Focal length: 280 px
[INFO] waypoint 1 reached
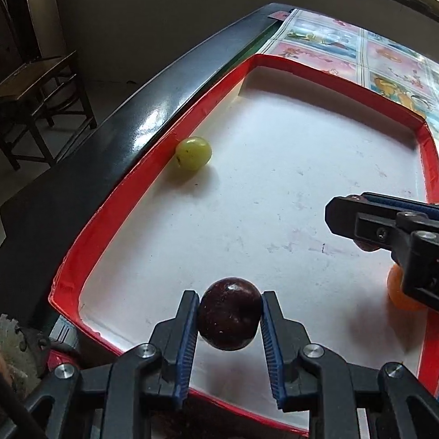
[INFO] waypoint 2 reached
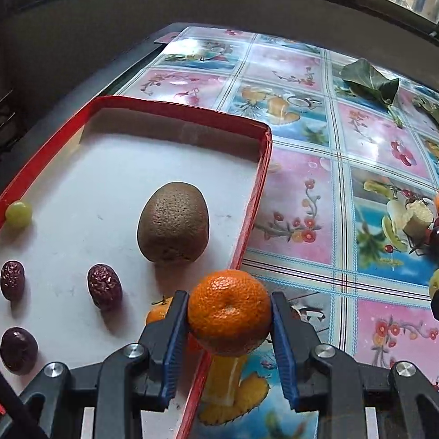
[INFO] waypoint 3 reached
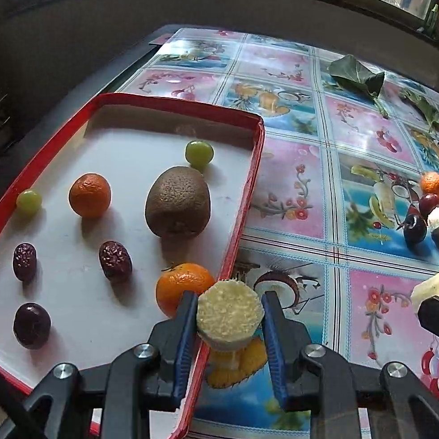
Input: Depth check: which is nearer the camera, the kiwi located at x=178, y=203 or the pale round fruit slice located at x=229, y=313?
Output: pale round fruit slice
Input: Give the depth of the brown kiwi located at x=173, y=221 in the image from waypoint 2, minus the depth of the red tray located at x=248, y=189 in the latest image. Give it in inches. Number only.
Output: -1.7
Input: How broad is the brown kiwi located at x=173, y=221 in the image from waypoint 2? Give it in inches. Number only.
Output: 1.8
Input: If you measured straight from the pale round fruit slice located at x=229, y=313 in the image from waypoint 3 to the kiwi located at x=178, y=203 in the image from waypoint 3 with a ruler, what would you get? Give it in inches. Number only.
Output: 3.6
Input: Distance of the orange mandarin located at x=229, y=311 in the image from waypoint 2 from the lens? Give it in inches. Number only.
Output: 4.0
